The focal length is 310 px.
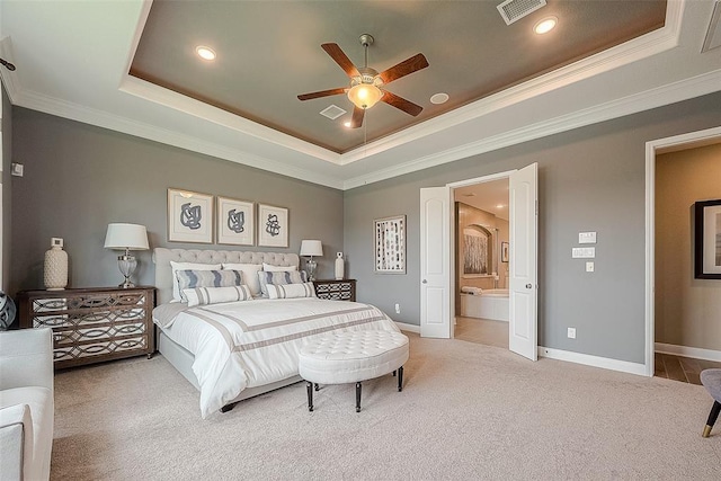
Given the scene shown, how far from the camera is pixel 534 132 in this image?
3.92m

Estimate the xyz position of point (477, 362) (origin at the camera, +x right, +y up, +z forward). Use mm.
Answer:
(1339, -1398, 3568)

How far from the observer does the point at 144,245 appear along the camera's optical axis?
142 inches

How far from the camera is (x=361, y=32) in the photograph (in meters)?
2.64

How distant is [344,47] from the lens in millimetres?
2836

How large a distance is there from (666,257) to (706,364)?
4.20 feet

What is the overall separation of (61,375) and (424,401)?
3495 mm

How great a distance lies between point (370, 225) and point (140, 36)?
4168 mm

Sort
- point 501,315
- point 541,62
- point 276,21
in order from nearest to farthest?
point 276,21, point 541,62, point 501,315

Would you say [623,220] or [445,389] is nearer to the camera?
[445,389]

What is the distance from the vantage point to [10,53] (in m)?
2.57

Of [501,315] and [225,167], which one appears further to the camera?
[501,315]

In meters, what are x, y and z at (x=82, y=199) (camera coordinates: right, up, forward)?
(-3.17, 0.46, 3.55)

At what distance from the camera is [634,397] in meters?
2.63

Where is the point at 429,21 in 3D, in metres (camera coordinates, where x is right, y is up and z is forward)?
(0.56, 1.77, 2.52)

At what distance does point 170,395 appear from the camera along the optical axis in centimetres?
263

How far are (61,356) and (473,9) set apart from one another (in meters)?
4.82

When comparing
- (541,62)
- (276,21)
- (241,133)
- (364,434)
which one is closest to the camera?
(364,434)

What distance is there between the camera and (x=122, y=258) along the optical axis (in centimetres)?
359

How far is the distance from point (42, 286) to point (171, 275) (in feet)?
3.86

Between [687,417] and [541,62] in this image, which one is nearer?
[687,417]

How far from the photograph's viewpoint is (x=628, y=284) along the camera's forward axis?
3.28m

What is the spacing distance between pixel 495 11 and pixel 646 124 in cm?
215
